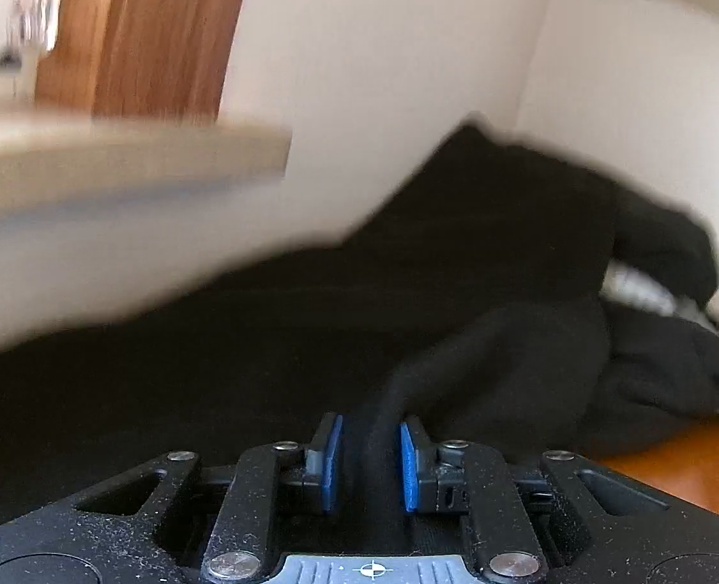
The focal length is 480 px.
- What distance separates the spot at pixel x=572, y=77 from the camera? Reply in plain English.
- In camera coordinates, the spot at pixel x=572, y=77 has a depth of 68.9 centimetres.
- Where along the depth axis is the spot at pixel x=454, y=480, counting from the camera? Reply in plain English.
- The z-distance from the camera to the spot at pixel x=454, y=480 is 9.2 centimetres.
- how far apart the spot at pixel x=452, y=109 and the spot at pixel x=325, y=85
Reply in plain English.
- The Euclidean distance from the spot at pixel x=452, y=109 to the spot at pixel x=325, y=85 measures 25.2 centimetres.
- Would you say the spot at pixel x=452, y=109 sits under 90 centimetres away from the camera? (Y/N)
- Y.
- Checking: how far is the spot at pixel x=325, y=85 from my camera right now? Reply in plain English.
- In camera coordinates, the spot at pixel x=325, y=85 has a depth of 36.1 centimetres.
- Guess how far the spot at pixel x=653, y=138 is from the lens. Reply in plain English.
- The distance from the camera to the spot at pixel x=653, y=138 is 63.7 centimetres.
